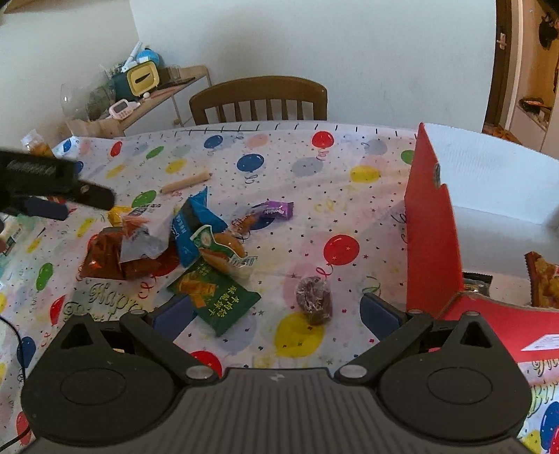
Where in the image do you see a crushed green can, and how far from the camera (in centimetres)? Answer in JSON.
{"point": null, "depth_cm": null}

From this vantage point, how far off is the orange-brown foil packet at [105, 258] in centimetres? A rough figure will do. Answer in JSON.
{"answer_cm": 23}

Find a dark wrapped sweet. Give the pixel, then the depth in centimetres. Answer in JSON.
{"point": [314, 297], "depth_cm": 20}

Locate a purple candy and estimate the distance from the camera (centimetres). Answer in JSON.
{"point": [276, 210], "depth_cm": 30}

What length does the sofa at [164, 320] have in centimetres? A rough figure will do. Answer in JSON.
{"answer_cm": null}

